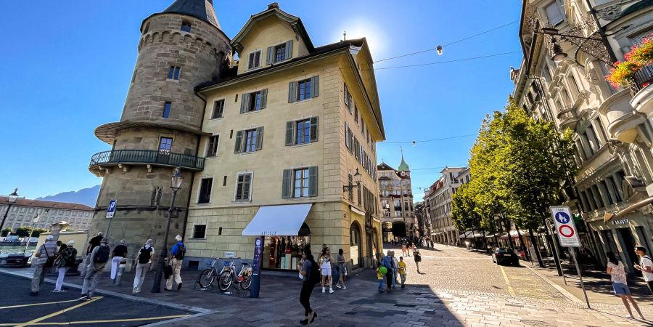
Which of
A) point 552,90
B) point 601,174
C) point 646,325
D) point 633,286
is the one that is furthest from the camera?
point 552,90

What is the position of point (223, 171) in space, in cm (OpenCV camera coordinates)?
(-781, 58, 1944)

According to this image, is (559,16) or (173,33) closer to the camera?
(559,16)

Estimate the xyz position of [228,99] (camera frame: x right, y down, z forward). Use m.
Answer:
(-8.29, -5.39, 21.70)

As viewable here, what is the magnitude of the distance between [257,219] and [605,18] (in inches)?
880

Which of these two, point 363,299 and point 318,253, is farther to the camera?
point 318,253

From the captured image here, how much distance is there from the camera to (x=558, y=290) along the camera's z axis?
39.4 ft

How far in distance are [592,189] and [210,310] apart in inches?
1022

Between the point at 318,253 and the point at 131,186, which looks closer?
the point at 318,253

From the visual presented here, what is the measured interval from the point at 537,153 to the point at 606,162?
3367 millimetres

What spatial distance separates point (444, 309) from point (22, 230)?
396ft

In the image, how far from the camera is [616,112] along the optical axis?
42.2 ft

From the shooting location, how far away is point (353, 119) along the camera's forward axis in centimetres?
2105

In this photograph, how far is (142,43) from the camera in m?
23.8

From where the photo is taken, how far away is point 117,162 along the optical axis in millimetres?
18547

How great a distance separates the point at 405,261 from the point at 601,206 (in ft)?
56.4

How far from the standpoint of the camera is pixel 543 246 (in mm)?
33469

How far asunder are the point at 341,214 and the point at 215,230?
9362 millimetres

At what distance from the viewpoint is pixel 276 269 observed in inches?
647

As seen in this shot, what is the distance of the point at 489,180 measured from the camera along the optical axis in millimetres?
22516

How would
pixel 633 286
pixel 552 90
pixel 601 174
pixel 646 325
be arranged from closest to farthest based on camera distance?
pixel 646 325 < pixel 633 286 < pixel 601 174 < pixel 552 90

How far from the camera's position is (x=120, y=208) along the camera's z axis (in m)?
18.1

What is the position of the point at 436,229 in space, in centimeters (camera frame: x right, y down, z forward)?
(3202, 1913, 7444)
